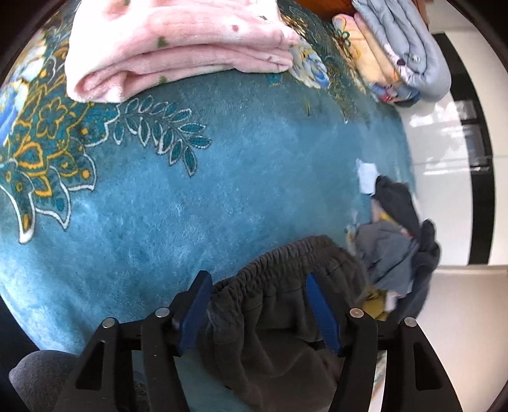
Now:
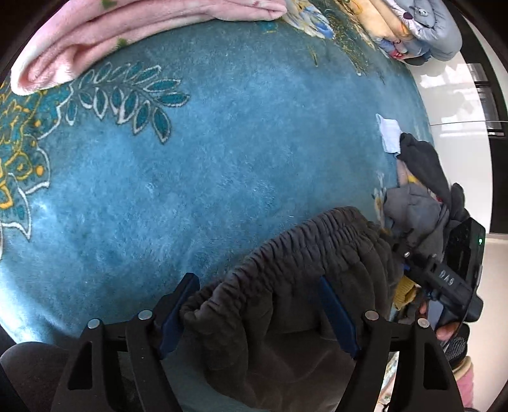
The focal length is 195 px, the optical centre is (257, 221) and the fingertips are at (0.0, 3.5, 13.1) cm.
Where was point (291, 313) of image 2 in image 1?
[275, 311]
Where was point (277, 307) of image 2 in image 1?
[265, 304]
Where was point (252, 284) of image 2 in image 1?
[251, 281]
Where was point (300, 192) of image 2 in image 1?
[284, 224]
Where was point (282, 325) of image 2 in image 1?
[268, 320]
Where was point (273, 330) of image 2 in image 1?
[261, 323]
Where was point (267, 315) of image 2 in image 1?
[258, 308]
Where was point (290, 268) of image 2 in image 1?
[277, 275]
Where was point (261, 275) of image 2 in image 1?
[257, 276]
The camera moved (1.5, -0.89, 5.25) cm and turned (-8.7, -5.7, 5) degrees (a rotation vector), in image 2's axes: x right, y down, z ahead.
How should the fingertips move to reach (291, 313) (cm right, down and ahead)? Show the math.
In image 1: (275, 311)
Lens distortion: small
Corrected for the turn = (275, 311) rotated by (8.7, 5.7, -5) degrees = (300, 276)
Parallax in y = 276 - 313 = -37 px
Pixels from centre = 276 - 221 = 55 px
Depth = (focal length · move down - pixels from centre · move ahead) / parallax = (195 · (-0.89) - 55 · 5.25) / (-37) = (-173.55 - 288.75) / (-37) = -462.3 / (-37) = 12.5 cm
Right of the camera ≈ 2.4 cm
Down from the camera ≈ 6.5 cm
Offset = (right, down, depth) - fingertips = (2.4, 6.5, 12.5) - (0.0, 3.5, 13.1) = (2.4, 3.0, -0.6) cm
Would the fingertips close on that exact spot? no
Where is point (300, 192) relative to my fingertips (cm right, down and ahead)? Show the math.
In image 1: (284, 224)
Lens distortion: small
Corrected for the turn = (284, 224) rotated by (8.7, 5.7, -5) degrees = (303, 191)
Parallax in x = 303 - 300 = 3 px, too small to triangulate
Depth by eye ≈ 18.3 cm
Right of the camera ≈ 4.2 cm
Down from the camera ≈ -2.8 cm
Offset = (right, down, depth) - fingertips = (4.2, -2.8, 18.3) - (0.0, 3.5, 13.1) = (4.2, -6.3, 5.2) cm
Would the fingertips close on that exact spot? no
